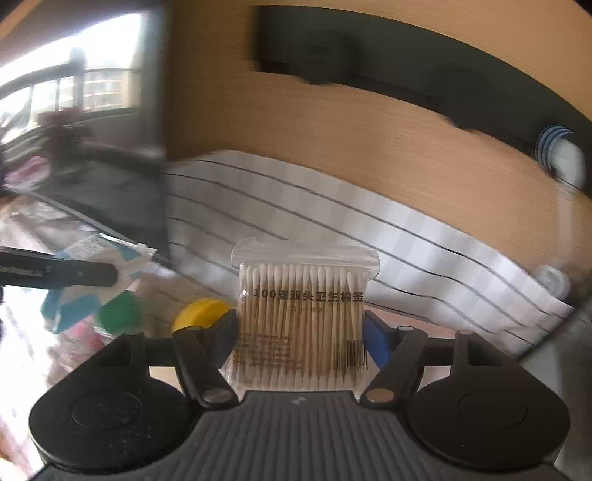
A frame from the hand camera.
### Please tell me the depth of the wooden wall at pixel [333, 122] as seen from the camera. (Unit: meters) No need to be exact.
0.29

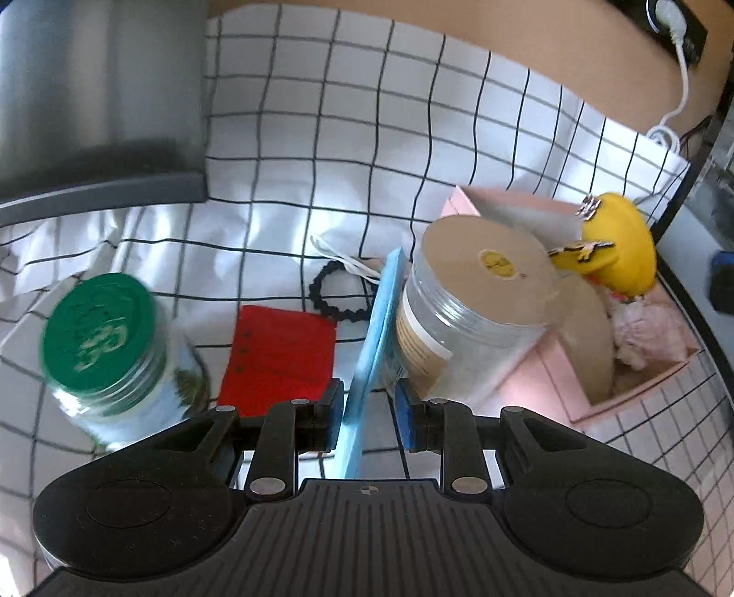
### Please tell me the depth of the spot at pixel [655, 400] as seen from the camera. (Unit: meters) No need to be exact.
0.23

